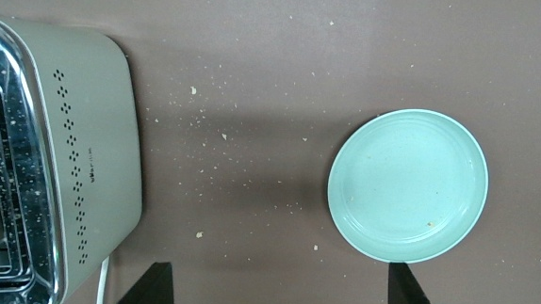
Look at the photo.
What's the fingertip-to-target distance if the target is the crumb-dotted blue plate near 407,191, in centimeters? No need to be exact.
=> 34 cm
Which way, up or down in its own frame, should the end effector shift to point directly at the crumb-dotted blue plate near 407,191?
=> down
